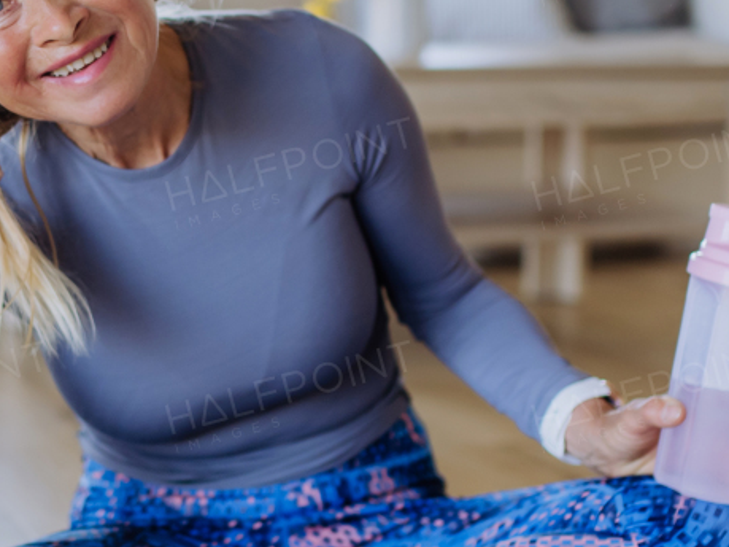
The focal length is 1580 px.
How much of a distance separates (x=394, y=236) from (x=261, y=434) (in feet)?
0.63

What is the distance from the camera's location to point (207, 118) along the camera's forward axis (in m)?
1.22

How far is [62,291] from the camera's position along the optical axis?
1.14 metres

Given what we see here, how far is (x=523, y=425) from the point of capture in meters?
1.20

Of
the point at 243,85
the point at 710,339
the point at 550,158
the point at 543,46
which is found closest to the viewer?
the point at 710,339

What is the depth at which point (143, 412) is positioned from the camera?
124cm

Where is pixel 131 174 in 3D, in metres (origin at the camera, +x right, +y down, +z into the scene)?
(-0.18, -0.08, 1.20)

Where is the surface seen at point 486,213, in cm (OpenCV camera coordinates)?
(23, -11, 303)

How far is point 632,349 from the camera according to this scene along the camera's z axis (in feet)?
8.85

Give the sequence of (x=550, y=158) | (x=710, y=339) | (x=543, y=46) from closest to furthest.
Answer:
1. (x=710, y=339)
2. (x=550, y=158)
3. (x=543, y=46)

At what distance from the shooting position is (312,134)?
1.23 m

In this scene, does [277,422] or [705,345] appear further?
[277,422]

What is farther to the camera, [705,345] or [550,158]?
[550,158]

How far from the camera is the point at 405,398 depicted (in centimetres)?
138

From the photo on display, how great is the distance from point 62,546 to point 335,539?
22cm

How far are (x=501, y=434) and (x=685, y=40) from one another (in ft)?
5.89

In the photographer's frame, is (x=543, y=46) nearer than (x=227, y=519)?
No

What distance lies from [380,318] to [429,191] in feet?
0.37

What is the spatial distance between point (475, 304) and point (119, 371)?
0.94ft

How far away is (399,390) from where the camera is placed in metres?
1.35

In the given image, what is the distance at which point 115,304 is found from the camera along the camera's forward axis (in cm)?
121

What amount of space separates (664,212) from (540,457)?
1252mm

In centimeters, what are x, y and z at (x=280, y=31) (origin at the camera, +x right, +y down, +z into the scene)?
(-7, -19, 127)
